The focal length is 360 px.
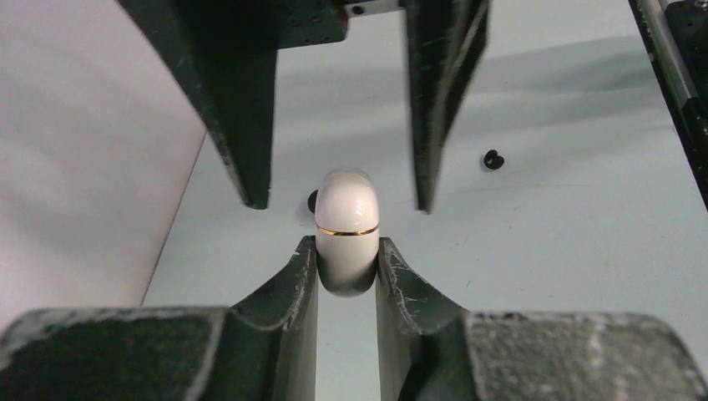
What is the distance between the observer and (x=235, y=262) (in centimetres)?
51.3

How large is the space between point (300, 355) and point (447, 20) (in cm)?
9.4

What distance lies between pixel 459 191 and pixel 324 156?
214 millimetres

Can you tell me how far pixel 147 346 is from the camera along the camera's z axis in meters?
0.033

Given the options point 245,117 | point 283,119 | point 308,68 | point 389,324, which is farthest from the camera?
point 308,68

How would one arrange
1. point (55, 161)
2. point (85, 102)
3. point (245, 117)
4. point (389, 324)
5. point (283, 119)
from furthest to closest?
1. point (283, 119)
2. point (85, 102)
3. point (55, 161)
4. point (245, 117)
5. point (389, 324)

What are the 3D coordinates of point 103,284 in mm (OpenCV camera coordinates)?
(-337, 111, 475)

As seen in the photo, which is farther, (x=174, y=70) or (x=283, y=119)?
(x=283, y=119)

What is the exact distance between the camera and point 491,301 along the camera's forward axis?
1.291ft

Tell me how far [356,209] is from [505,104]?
18.45 inches

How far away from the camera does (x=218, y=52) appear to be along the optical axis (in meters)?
0.133

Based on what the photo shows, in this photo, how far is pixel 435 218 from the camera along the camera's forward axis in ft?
1.505

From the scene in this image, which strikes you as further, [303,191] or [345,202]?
[303,191]

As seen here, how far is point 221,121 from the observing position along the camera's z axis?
0.135 meters

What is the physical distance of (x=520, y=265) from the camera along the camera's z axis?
1.321ft

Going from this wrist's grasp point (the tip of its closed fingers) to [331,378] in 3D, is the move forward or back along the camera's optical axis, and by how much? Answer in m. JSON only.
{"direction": "forward", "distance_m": 0.253}

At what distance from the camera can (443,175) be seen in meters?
0.486

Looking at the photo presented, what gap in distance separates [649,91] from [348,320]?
482mm

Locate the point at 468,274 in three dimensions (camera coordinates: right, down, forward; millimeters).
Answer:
(129, 85, 414)

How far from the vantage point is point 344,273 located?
0.401ft

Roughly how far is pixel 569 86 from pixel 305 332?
0.547 m

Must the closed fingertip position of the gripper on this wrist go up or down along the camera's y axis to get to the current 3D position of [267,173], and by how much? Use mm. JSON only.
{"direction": "up", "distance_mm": 31}

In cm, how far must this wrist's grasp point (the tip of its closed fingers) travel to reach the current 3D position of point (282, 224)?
38.7

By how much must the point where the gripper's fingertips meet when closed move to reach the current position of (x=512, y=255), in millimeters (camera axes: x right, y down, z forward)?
(180, 43, 261)

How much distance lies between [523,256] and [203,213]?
470 millimetres

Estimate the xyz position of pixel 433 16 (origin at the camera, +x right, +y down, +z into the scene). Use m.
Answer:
(0.021, -0.051, 0.099)

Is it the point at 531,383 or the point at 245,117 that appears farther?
the point at 245,117
